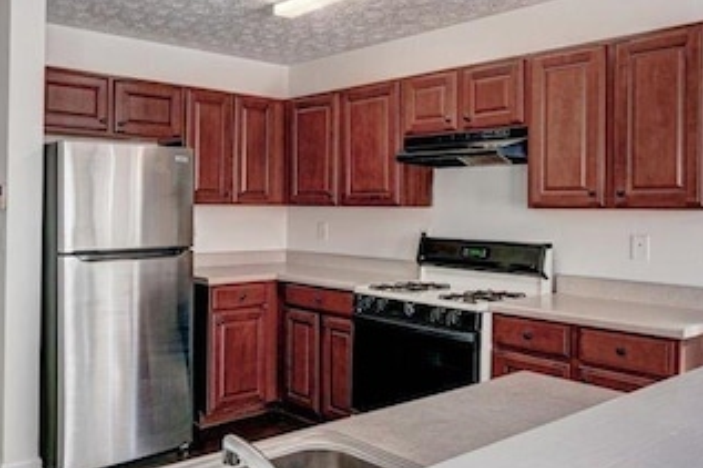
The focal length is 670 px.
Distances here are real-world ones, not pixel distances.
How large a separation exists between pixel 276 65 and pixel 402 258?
5.82 ft

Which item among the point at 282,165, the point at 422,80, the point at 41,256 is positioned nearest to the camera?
the point at 41,256

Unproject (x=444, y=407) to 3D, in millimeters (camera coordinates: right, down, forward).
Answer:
(216, 422, 1709)

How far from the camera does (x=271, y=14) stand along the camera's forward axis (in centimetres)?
368

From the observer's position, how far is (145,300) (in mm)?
3412

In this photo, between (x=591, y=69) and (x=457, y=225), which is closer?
(x=591, y=69)

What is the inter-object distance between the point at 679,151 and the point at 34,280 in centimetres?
298

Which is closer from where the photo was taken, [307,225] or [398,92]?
[398,92]

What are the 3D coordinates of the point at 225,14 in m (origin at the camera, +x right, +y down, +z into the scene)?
(-0.71, -1.23, 3.65)

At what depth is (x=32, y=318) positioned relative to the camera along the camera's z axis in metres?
3.17

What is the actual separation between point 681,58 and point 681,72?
0.18 ft

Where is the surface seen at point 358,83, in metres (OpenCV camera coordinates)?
(0.02, -1.03, 4.60)

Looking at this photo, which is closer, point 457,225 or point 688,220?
point 688,220

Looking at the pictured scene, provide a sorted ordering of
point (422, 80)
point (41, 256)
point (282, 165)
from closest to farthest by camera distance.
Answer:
1. point (41, 256)
2. point (422, 80)
3. point (282, 165)

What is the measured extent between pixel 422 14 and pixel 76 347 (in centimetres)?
258

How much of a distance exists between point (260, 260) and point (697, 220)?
277cm

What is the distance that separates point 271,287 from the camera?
4267 millimetres

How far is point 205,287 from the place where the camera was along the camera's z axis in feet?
13.0

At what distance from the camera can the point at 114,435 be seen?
3.29m

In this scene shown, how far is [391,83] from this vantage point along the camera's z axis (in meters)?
4.11

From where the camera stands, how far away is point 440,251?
4.16 m

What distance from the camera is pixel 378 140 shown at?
13.7ft

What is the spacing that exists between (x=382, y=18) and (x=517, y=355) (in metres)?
1.98
